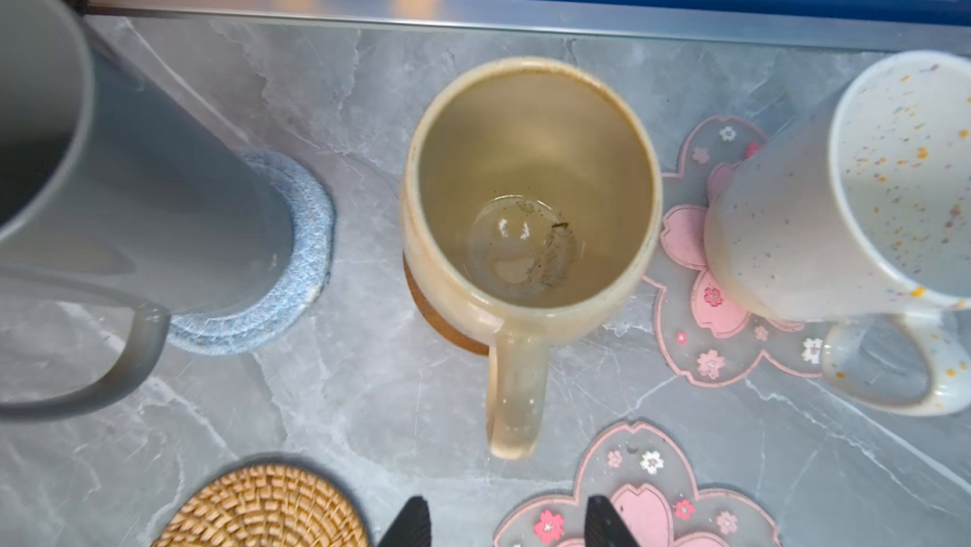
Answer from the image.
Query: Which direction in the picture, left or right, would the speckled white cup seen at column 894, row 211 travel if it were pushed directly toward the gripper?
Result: left
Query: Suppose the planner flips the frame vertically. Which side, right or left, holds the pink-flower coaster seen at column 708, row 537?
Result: right
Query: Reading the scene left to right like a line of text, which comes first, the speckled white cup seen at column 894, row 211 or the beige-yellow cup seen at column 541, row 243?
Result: the beige-yellow cup
